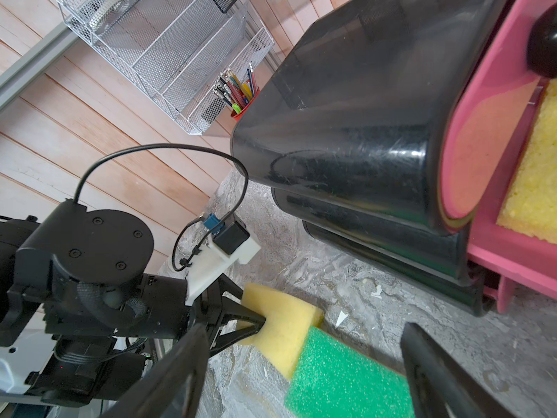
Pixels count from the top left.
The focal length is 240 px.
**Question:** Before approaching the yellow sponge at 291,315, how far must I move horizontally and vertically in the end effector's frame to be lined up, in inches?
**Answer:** left: 0.8 in / down: 5.7 in

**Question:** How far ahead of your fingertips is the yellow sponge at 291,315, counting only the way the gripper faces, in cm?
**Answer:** approximately 13.0 cm

